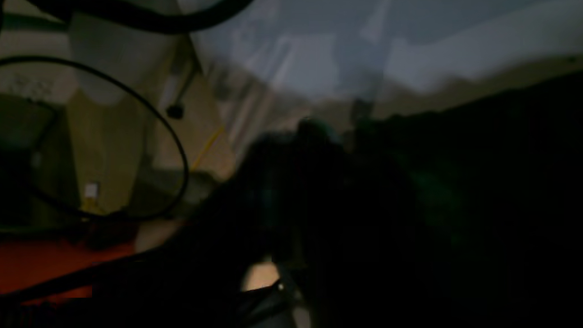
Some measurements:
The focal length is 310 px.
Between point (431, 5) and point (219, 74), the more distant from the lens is point (219, 74).
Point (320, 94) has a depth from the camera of 19.5 centimeters.
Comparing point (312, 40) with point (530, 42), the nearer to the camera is point (530, 42).
